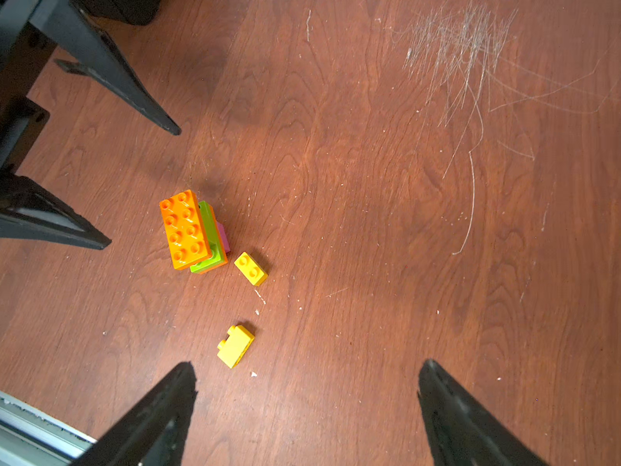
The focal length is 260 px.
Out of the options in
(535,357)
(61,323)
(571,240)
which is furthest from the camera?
(61,323)

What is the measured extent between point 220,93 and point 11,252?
0.321 metres

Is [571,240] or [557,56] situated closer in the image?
[571,240]

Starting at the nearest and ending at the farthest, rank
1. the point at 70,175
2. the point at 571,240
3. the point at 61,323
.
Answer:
the point at 571,240
the point at 61,323
the point at 70,175

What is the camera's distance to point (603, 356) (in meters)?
0.242

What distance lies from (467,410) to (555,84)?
0.393m

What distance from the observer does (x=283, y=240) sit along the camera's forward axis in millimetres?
288

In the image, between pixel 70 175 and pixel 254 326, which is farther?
pixel 70 175

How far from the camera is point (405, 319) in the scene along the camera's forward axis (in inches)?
10.15

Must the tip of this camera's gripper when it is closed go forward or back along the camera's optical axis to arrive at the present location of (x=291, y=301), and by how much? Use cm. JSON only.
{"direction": "forward", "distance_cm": 17.6}

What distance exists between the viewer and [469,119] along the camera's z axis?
301 millimetres

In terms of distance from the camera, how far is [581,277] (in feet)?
0.842

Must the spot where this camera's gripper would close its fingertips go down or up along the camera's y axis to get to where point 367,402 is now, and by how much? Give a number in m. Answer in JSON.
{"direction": "down", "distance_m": 0.098}

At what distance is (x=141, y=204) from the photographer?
1.045 ft

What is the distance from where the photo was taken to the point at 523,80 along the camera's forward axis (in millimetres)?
307

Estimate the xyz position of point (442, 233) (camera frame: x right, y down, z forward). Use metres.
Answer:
(0.137, 0.001, 0.274)

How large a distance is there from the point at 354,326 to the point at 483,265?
14.0 centimetres

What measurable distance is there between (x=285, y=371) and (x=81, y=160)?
36.4cm

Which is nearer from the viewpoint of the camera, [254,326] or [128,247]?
[254,326]

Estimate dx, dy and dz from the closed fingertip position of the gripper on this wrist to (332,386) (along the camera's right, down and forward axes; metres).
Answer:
(0.021, 0.087, 0.155)

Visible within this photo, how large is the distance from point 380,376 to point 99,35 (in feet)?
1.022

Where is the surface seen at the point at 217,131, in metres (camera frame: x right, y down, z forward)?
(-0.119, -0.120, 0.330)

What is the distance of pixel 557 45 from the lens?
31.5 cm

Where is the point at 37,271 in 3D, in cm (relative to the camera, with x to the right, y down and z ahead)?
(-33.0, 4.3, 31.3)

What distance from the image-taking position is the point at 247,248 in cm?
29.0

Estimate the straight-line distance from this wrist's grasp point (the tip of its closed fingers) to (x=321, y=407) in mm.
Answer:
185

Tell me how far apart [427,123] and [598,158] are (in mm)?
178
